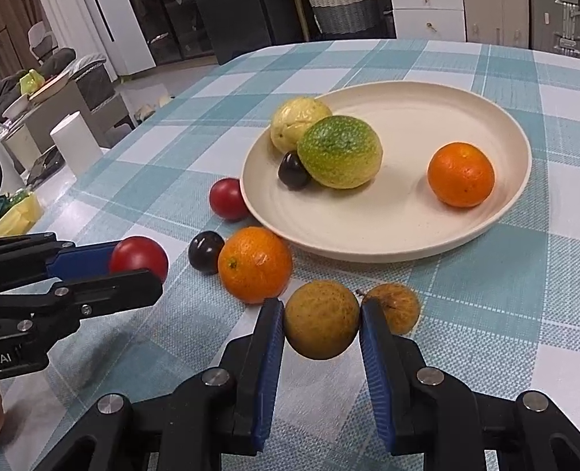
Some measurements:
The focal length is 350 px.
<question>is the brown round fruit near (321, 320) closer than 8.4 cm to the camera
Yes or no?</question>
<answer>No</answer>
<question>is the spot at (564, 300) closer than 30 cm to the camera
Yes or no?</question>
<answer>Yes</answer>
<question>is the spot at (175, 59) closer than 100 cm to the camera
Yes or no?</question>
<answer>No</answer>
